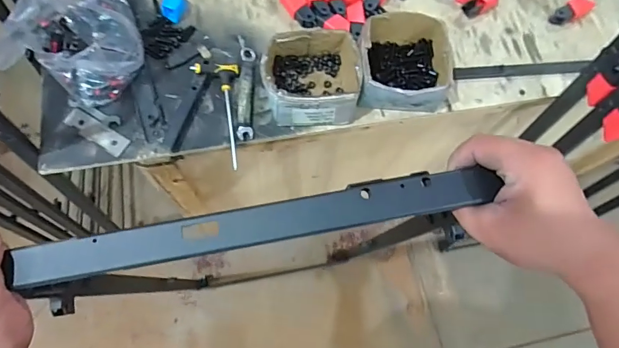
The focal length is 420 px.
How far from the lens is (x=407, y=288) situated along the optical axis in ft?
4.576

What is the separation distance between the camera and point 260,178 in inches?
36.80

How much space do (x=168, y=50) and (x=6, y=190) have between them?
0.453 m

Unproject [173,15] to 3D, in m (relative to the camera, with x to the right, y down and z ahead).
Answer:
(-0.258, -0.301, 0.770)

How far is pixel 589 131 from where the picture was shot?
749mm

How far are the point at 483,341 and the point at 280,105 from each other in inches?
44.77

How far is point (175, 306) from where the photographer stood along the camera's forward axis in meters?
1.323

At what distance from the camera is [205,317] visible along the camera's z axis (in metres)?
1.328

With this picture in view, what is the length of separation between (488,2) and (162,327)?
4.123 ft

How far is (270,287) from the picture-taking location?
4.424 feet

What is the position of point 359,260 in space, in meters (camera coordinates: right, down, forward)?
(0.163, 0.282, 1.378)

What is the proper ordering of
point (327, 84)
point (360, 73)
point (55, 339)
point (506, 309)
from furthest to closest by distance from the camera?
point (506, 309) > point (55, 339) > point (327, 84) > point (360, 73)

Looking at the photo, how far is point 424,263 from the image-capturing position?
144.1cm

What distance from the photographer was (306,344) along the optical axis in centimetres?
130.3

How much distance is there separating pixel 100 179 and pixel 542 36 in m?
1.375

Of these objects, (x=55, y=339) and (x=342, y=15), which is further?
(x=55, y=339)

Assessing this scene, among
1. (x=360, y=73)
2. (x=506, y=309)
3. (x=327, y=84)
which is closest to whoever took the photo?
(x=360, y=73)

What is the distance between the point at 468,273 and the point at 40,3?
54.23 inches

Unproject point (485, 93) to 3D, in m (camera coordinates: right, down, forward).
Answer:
(0.327, -0.151, 0.787)

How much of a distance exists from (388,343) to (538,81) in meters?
0.903

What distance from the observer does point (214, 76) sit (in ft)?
2.430

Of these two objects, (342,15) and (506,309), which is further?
(506,309)

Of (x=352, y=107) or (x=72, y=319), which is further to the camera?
(x=72, y=319)
